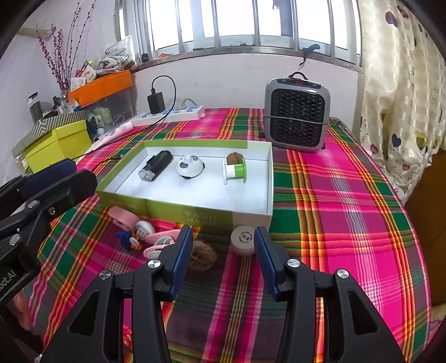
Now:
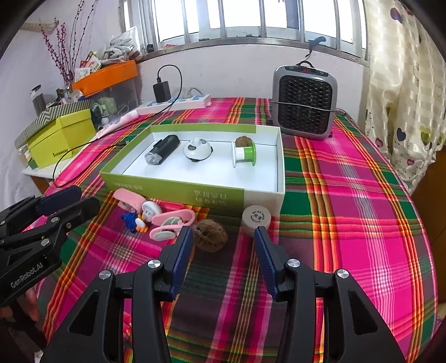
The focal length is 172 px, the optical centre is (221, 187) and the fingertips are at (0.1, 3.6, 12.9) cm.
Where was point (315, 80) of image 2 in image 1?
[308, 93]
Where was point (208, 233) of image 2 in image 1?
[198, 254]
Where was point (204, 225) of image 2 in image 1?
[194, 247]
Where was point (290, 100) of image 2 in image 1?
[282, 113]
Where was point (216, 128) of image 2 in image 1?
[208, 144]
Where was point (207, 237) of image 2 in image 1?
[196, 257]
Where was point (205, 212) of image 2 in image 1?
[196, 230]
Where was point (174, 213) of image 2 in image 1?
[166, 233]
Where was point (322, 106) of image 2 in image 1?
[315, 119]
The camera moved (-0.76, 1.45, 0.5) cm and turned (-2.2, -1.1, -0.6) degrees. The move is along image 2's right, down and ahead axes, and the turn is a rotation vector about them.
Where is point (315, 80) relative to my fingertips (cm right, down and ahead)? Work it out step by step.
Match in image 1: (308, 93)
Lens distortion: too large to triangulate
Depth ≈ 20.4 cm
Right of the camera ≈ 15.0 cm
Down from the camera ≈ -17.0 cm
Offset = (right, down, depth) − fingertips = (15.0, -17.0, 20.4) − (0.1, 3.6, 12.9) = (14.9, -20.6, 7.5) cm
Between the fingers? no
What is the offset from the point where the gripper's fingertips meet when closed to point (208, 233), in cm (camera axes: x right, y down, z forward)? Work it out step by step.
Match in image 1: (198, 254)
Lens distortion: too large to triangulate
Depth ≈ 13.7 cm
Right of the camera ≈ -1.1 cm
Down from the camera ≈ 3.8 cm
Offset = (right, down, depth) − fingertips = (-1.1, 3.8, 13.7) − (0.1, 3.6, 12.9) = (-1.2, 0.2, 0.8) cm
Between the fingers? maybe
